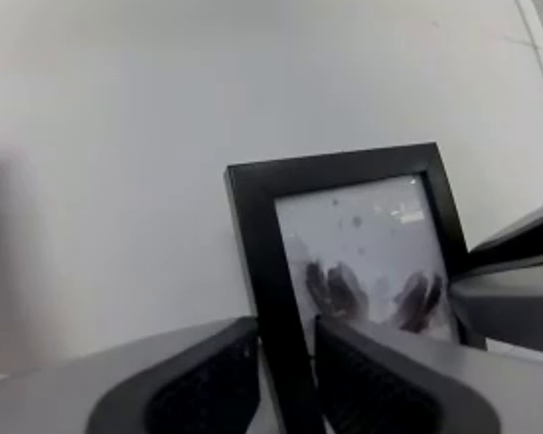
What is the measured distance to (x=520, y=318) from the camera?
0.087m

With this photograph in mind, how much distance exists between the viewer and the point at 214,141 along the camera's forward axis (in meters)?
0.173

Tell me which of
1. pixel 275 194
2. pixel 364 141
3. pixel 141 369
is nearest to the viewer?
pixel 141 369

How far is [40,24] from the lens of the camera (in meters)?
0.144

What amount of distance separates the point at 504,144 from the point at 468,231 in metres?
0.103

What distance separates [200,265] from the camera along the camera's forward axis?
0.171m

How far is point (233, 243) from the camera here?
0.176 meters

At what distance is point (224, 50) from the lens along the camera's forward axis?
0.174 m

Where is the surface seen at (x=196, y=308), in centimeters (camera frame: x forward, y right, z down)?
(17.0, -4.3, 5.4)

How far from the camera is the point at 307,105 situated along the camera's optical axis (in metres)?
0.188

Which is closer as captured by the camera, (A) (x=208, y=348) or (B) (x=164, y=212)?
(A) (x=208, y=348)

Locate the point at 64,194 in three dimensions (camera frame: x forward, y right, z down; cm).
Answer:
(15.3, -11.9, -1.0)

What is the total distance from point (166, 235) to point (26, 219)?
84 millimetres

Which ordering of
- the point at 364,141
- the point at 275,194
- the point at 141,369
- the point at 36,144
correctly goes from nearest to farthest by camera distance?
1. the point at 141,369
2. the point at 275,194
3. the point at 36,144
4. the point at 364,141

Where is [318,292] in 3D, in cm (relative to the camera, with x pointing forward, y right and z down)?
(11.7, 1.9, 3.0)

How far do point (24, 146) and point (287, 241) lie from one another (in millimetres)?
163

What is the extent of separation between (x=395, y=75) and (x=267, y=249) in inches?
7.23

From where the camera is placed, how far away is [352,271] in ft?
0.403

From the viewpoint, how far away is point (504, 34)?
9.69 inches

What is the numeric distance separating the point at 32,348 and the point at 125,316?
0.208 ft

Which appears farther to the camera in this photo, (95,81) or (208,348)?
(95,81)

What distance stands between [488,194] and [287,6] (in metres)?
0.231

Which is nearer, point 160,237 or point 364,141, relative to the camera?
point 160,237
